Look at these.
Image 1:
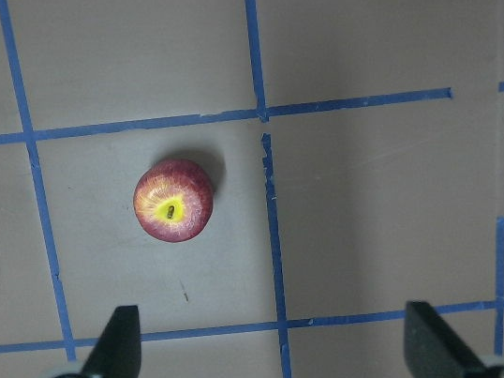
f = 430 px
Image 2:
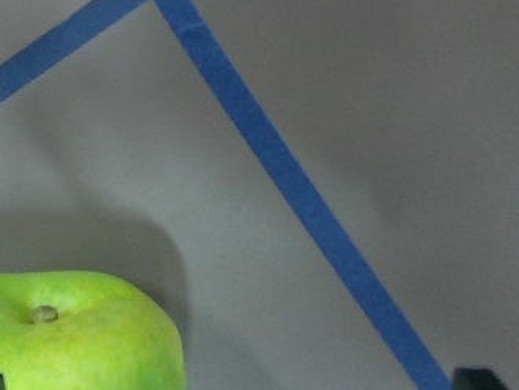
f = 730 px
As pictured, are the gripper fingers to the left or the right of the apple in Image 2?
right
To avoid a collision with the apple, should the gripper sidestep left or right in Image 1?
right
